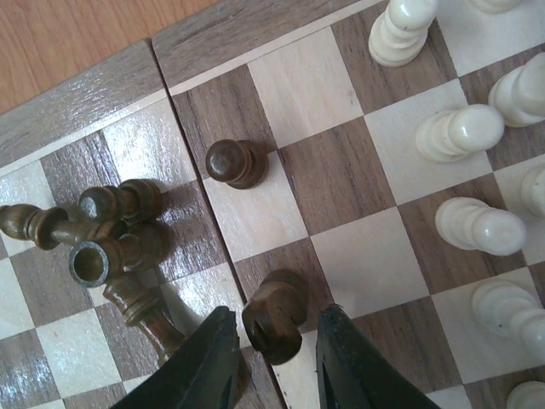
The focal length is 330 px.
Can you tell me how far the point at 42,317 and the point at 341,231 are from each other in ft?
0.405

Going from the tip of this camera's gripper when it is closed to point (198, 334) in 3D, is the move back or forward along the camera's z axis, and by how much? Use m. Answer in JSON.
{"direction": "back", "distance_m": 0.025}

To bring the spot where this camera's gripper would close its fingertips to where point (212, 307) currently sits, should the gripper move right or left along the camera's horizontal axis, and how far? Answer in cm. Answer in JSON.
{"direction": "left", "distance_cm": 2.3}

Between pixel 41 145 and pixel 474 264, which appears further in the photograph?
pixel 41 145

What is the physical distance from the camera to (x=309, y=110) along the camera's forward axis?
108 millimetres

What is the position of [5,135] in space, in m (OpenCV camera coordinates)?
(-0.105, -0.027, 0.130)

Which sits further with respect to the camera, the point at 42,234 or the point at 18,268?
the point at 18,268

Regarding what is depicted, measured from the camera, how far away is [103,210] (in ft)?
0.315

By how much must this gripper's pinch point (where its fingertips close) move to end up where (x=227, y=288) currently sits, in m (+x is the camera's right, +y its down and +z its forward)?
(-0.017, -0.004, 0.022)

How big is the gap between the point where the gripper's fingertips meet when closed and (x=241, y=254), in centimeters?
2.9

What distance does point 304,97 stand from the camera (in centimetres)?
10.9

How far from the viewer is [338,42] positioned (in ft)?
0.347

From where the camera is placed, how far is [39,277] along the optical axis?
13.2 centimetres

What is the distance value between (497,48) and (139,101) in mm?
117

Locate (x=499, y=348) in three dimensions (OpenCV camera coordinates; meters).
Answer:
(0.071, 0.045, 0.103)

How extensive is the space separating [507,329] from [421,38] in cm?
8.3

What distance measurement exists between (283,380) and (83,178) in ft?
0.341

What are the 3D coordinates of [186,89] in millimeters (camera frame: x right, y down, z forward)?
(-30, -40, 115)

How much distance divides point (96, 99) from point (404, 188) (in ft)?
0.370

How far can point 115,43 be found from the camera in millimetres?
146

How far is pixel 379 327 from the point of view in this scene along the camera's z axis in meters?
0.109

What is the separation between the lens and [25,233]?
11.0 centimetres

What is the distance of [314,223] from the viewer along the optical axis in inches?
4.35

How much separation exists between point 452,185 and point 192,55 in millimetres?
95

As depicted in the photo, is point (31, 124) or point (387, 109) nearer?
point (387, 109)
